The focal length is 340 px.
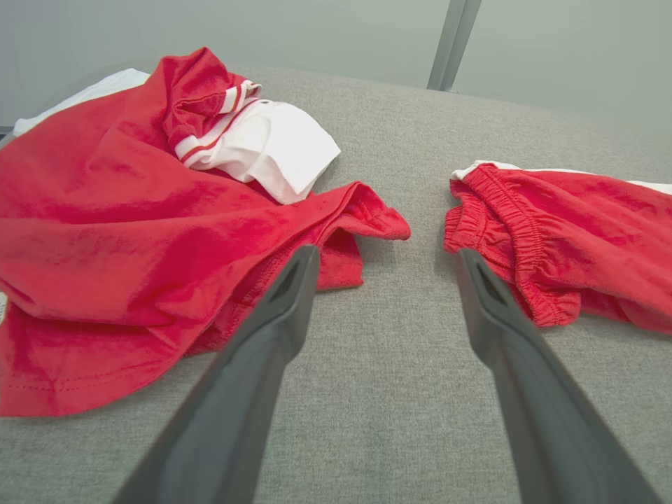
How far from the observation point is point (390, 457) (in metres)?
0.171

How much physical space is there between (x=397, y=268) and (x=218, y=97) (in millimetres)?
177

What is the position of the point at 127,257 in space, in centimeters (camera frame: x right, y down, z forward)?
(-9.9, 0.2, 17.2)

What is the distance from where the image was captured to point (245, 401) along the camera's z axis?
0.220 feet

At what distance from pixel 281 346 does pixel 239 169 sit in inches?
7.52

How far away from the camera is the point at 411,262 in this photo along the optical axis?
0.233 metres

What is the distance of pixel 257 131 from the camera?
237 mm

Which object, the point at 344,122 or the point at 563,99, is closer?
the point at 344,122

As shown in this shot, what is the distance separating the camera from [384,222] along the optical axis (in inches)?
8.22

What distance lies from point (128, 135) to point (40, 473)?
19.3 centimetres

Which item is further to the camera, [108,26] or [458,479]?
[108,26]

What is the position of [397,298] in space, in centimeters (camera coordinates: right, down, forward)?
(3.9, 3.0, 21.6)

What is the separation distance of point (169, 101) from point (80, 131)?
6.3 centimetres

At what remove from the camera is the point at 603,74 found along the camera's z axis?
26.68 inches

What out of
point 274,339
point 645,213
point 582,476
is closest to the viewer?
point 582,476

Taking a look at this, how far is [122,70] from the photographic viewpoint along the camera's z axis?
1.306ft

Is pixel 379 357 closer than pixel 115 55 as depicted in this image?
Yes

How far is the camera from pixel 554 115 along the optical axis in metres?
0.420

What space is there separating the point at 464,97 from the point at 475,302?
43.3cm

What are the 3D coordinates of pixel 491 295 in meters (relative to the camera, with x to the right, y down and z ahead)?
(0.038, 0.011, 0.080)

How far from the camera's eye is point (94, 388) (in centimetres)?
16.6

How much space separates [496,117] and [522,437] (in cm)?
41.1

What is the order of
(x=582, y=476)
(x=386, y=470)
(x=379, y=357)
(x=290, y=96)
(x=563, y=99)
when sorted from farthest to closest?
(x=563, y=99)
(x=290, y=96)
(x=379, y=357)
(x=386, y=470)
(x=582, y=476)
